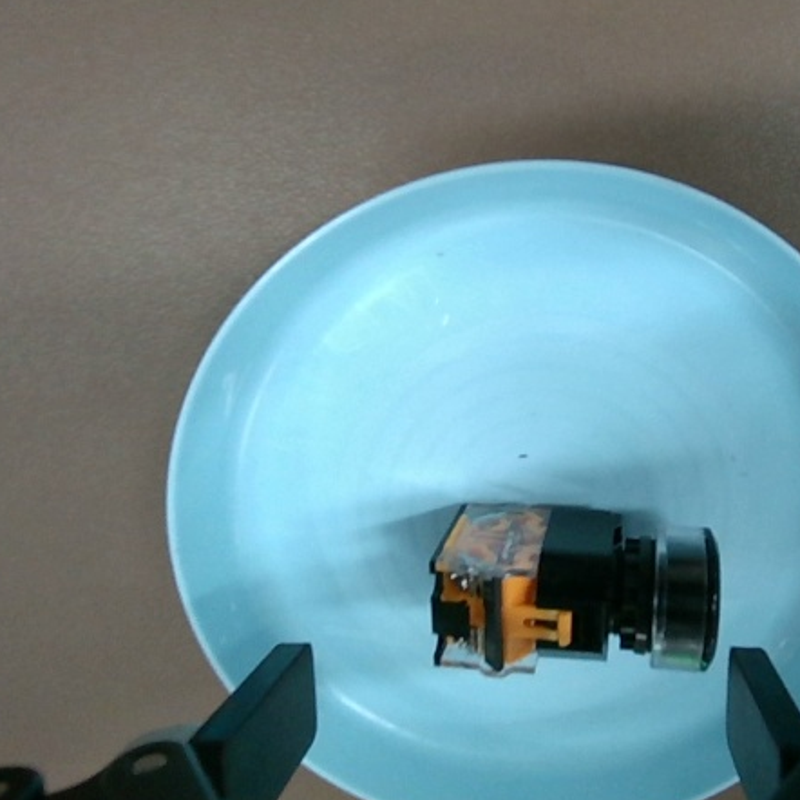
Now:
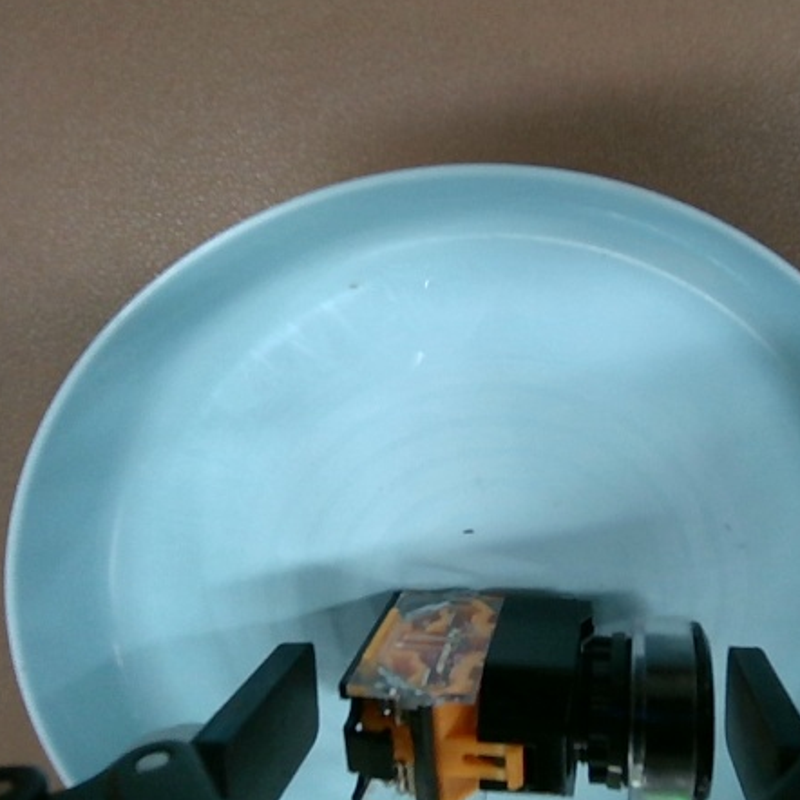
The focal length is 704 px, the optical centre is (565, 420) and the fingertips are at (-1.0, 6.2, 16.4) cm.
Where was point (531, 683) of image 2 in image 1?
[577, 566]
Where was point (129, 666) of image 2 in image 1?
[250, 561]
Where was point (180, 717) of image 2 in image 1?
[286, 605]
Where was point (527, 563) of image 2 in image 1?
[570, 484]
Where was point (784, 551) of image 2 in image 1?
[778, 478]
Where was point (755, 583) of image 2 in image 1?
[755, 504]
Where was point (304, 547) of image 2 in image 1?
[390, 466]
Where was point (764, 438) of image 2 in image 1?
[765, 386]
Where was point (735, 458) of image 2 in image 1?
[741, 402]
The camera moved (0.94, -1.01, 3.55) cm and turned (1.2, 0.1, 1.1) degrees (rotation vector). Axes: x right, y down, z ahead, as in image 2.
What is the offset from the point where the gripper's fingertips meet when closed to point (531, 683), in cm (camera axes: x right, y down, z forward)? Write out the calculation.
Match in image 1: (577, 566)
Lens distortion: small
Without the rotation = (577, 566) rotated by (-1.2, -0.1, -1.1) degrees = (579, 581)
Shift in y = 581 - 683 = -102 px
Pixels from centre = 581 - 420 = 161 px
Depth = (focal length × move down - pixels from centre × move ahead) / shift = (704 × (-1.01) - 161 × 3.55) / (-102) = (-711.04 - 571.55) / (-102) = -1282.59 / (-102) = 12.6 cm
Right of the camera = (x - centre x) × depth / focal length = (531 - 565) × 12.6 / 704 = -0.6 cm
Down from the camera = (y - centre y) × depth / focal length = (683 - 420) × 12.6 / 704 = 4.7 cm
From the fingertips = (right, down, depth) - fingertips = (-0.6, 4.7, 12.6) - (-1.0, 6.2, 16.4) = (0.4, -1.5, -3.8) cm
Between the fingers? no
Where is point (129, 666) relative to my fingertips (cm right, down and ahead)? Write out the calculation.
Match in image 1: (250, 561)
Lens distortion: small
Without the rotation = (250, 561) rotated by (-1.2, -0.1, -1.1) degrees = (250, 583)
Shift in x = 250 - 129 = 121 px
Pixels from centre = 250 - 565 = -315 px
Depth = (focal length × move right - pixels from centre × move ahead) / shift = (704 × 0.94 - (-315) × 3.55) / 121 = (661.76 - (-1118.25)) / 121 = 1780.01 / 121 = 14.7 cm
Right of the camera = (x - centre x) × depth / focal length = (129 - 565) × 14.7 / 704 = -9.1 cm
Down from the camera = (y - centre y) × depth / focal length = (666 - 420) × 14.7 / 704 = 5.1 cm
From the fingertips = (right, down, depth) - fingertips = (-9.1, 5.1, 14.7) - (-1.0, 6.2, 16.4) = (-8.1, -1.1, -1.7) cm
Between the fingers? no
